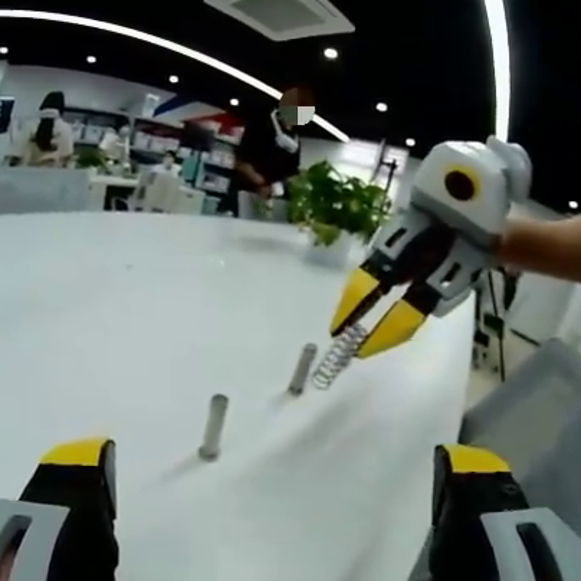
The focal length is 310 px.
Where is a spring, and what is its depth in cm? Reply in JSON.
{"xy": [341, 351], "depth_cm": 18.7}
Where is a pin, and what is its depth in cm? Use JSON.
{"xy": [207, 450], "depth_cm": 20.5}
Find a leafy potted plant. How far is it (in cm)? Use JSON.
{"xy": [335, 206], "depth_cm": 90.5}
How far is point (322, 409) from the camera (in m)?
0.301
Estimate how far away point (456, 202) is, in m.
0.182
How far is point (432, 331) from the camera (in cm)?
63.2
